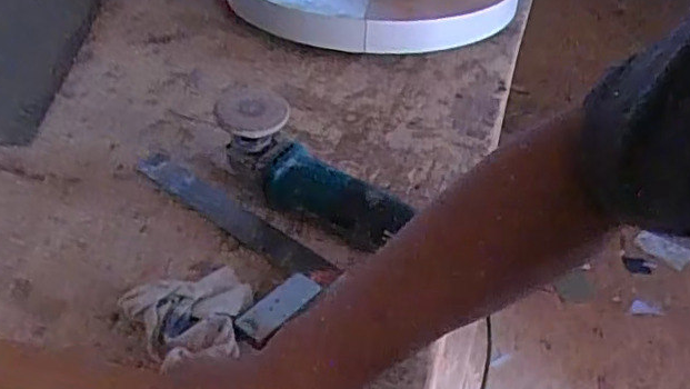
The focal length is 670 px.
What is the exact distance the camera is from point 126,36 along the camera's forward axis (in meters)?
0.969

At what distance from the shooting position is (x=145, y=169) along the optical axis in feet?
2.637

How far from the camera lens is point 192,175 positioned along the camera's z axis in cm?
80.7

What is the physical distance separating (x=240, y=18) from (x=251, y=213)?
0.361 m

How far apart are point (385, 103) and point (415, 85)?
62 millimetres

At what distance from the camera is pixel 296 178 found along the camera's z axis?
740 mm

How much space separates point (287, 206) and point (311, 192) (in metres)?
0.032

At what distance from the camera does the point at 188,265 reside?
2.316 feet

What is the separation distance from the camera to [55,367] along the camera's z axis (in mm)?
620

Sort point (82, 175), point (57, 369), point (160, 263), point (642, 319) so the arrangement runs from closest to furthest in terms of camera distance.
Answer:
1. point (57, 369)
2. point (160, 263)
3. point (82, 175)
4. point (642, 319)

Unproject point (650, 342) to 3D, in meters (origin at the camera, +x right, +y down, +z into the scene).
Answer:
(0.772, 0.375, 1.618)

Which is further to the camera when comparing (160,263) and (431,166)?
(431,166)

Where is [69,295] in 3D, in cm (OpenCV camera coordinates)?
(-26.8, 9.8, 68.5)

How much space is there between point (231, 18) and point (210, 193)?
12.64 inches

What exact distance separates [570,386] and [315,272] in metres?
1.044

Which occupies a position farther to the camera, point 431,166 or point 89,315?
point 431,166

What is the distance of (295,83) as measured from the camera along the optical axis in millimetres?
925

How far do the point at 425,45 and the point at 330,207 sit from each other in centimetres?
34.5

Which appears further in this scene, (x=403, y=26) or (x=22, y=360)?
(x=403, y=26)

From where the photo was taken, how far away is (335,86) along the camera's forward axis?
93.8 cm

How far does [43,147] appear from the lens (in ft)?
2.759

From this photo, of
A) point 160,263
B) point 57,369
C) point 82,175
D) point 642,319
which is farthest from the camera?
point 642,319

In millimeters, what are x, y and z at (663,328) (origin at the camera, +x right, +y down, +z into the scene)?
(825, 347, 1655)
